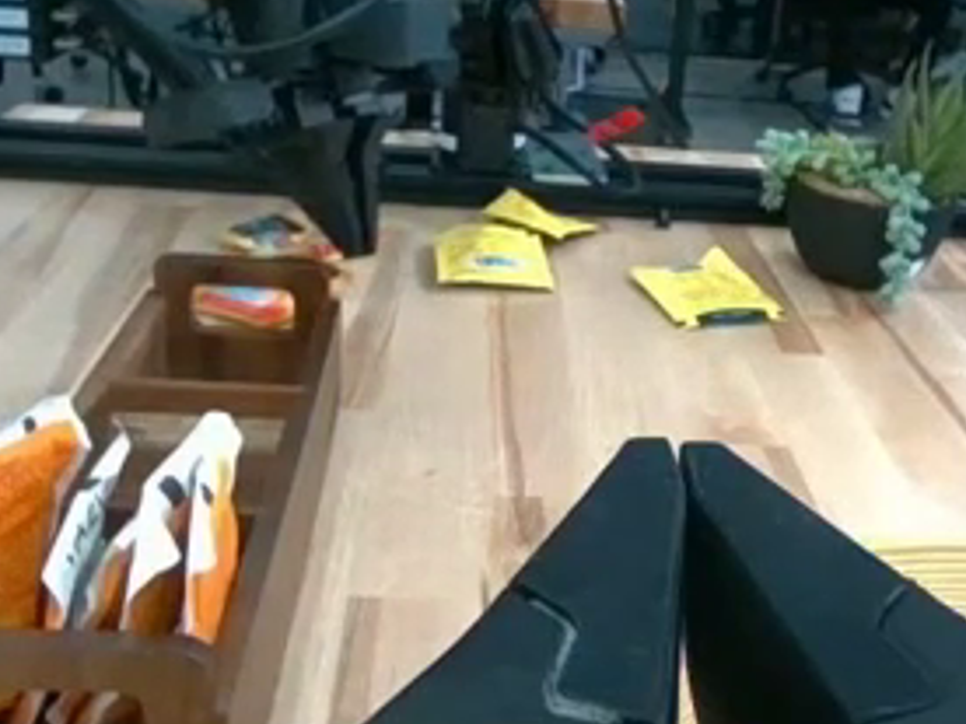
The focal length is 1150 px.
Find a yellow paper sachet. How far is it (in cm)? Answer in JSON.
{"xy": [481, 250], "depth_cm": 66.2}
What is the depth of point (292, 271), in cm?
46.0
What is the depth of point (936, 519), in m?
0.453
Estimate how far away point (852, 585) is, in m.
0.075
